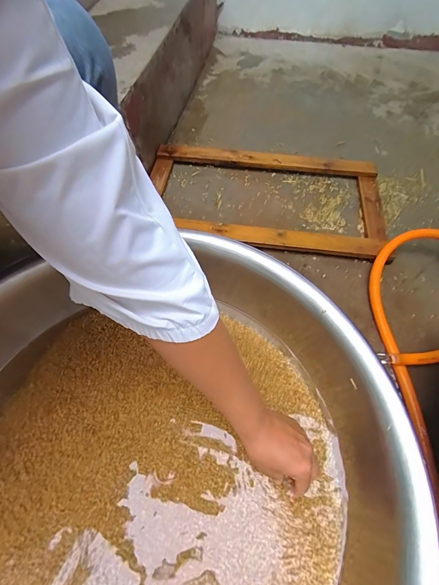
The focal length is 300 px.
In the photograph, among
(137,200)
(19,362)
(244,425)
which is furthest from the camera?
(19,362)

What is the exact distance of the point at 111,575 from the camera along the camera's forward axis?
38.8 cm

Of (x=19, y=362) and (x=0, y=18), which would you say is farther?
(x=19, y=362)

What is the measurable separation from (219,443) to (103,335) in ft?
0.887

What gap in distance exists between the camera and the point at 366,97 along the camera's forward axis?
3.507ft

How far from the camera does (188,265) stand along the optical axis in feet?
0.850

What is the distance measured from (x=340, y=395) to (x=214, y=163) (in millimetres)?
675

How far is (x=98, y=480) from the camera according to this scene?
17.26 inches

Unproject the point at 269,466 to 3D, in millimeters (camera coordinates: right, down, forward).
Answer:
(62, 217, 378)

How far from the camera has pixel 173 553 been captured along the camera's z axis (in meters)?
0.398

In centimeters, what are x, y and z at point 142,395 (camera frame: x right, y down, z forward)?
(-12.6, 16.7, 49.0)

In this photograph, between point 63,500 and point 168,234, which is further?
point 63,500

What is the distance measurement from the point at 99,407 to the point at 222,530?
248mm

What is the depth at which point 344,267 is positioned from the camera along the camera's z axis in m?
0.689

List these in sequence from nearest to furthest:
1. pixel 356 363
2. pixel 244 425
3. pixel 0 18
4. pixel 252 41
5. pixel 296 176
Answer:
1. pixel 0 18
2. pixel 244 425
3. pixel 356 363
4. pixel 296 176
5. pixel 252 41

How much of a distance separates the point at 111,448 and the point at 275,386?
27.1 cm

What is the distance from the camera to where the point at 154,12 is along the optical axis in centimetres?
83.9

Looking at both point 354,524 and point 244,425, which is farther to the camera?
point 354,524

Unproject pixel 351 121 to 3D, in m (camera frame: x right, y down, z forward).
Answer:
(0.467, -0.604, 1.046)

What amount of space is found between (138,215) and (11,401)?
47.1 centimetres

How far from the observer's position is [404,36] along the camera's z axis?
128.7 centimetres

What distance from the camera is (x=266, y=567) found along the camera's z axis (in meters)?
0.382

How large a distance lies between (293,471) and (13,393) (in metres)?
0.463
